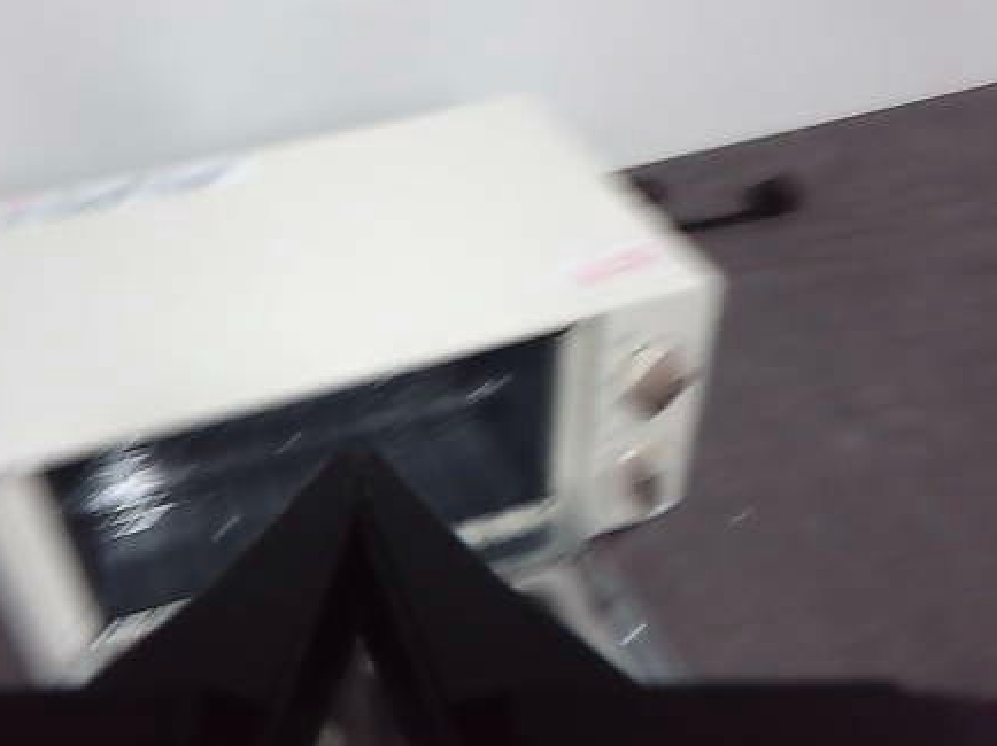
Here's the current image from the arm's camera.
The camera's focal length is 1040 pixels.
Tell me how far the end effector's fingertips are from the oven at (292, 297). A rough figure will do. -> 39 cm
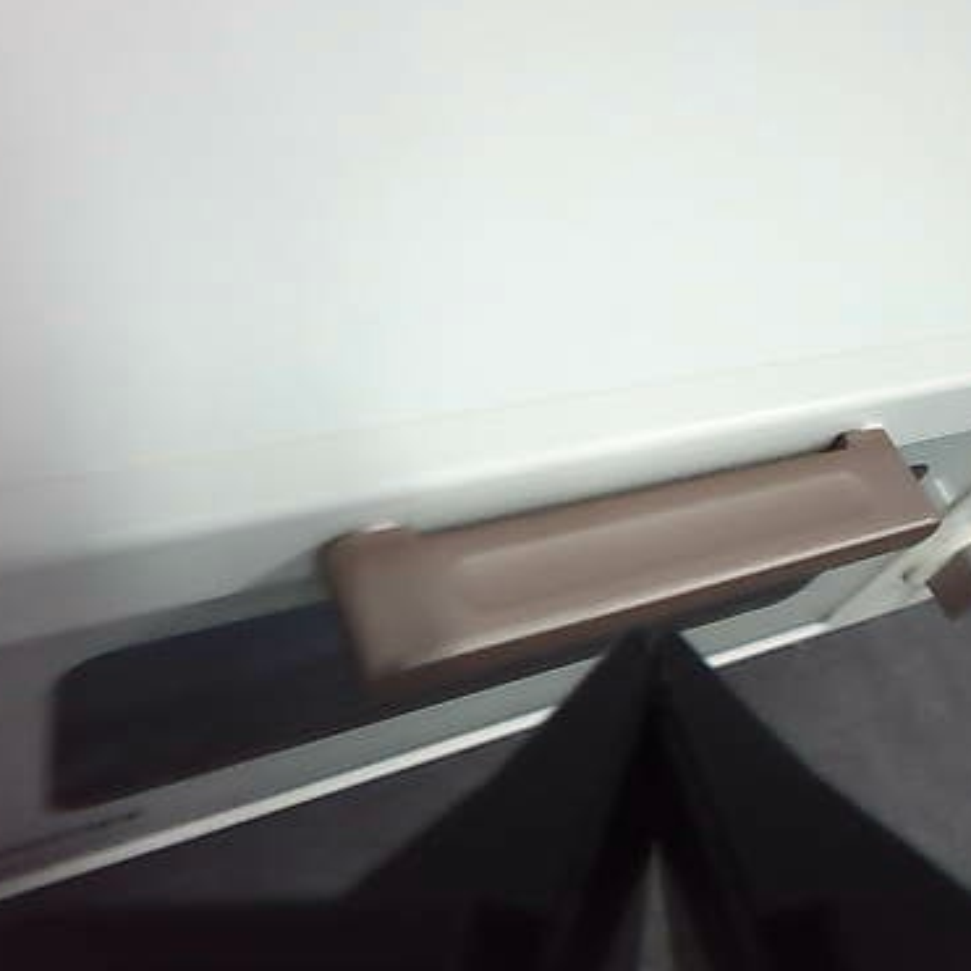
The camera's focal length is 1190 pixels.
Tell me how far the end effector's fingertips are from the oven handle at (632, 553). A rough figure will do. -> 11 cm
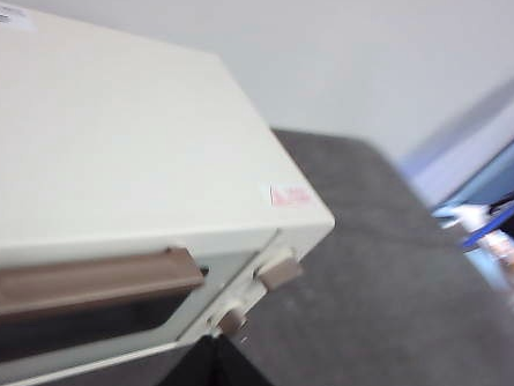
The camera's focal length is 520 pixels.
Tell me how far the end effector's fingertips are from the oven at (54, 165). A rough figure will do. -> 20 cm
